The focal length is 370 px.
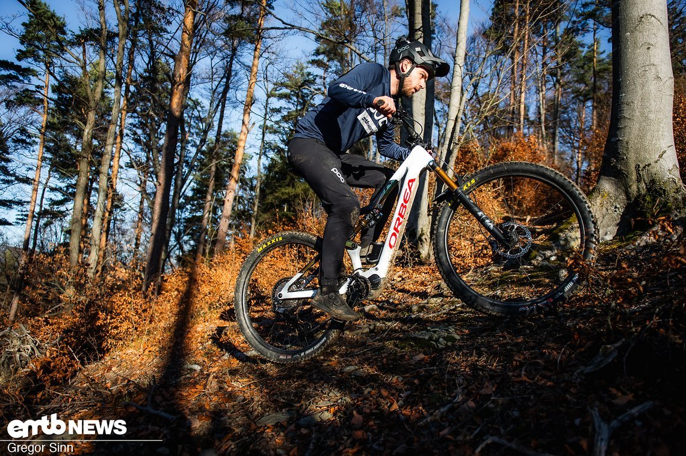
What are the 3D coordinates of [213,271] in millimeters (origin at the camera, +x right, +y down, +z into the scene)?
(-3596, 1207, 10258)

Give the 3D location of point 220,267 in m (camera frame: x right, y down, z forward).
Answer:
(-3.48, 1.11, 10.47)

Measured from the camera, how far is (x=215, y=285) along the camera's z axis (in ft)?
30.9

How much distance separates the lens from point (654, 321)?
1.74 m

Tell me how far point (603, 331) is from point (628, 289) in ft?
1.22

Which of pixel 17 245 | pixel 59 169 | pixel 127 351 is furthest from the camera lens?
pixel 17 245

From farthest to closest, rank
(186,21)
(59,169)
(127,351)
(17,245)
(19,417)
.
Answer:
(17,245)
(59,169)
(186,21)
(127,351)
(19,417)

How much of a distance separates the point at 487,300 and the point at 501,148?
41.8 feet

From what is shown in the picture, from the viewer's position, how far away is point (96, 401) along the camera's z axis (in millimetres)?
2730

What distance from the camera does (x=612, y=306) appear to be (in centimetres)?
226

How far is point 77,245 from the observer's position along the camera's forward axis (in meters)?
13.8

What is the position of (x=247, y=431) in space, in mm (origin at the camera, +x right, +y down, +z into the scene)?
(-569, 1217, 2197)

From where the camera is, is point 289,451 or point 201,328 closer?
point 289,451

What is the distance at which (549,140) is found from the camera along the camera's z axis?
25.2 meters

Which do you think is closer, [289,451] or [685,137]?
[289,451]

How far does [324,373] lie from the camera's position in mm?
2795

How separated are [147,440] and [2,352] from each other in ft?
12.8

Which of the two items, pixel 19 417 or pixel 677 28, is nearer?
pixel 19 417

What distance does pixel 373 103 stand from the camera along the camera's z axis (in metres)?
2.80

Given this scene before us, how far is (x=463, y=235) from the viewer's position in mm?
4352

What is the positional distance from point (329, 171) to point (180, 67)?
9117mm

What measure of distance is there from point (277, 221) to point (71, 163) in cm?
1103

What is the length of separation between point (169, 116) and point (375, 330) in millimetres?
9208
